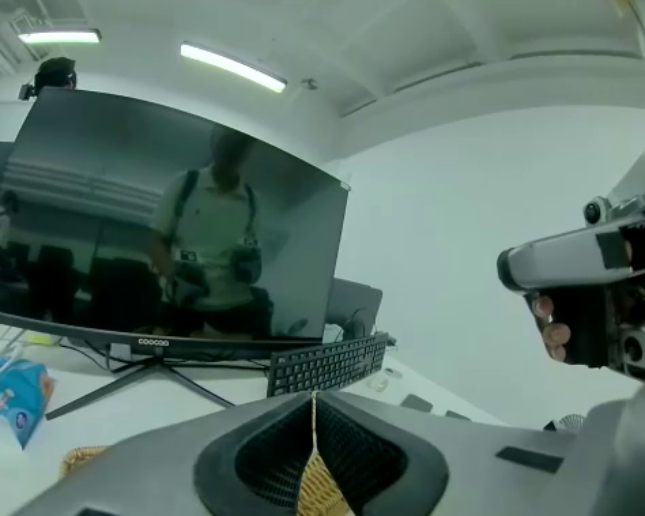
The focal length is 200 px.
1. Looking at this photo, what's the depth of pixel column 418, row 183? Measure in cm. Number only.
166.3
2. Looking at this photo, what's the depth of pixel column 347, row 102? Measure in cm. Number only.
296.3
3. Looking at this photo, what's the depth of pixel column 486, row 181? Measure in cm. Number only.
121.0
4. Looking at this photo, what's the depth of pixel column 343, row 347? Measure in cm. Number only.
42.1
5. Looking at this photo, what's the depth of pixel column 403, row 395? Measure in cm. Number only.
45.6
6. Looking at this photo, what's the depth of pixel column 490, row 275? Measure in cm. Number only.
104.5
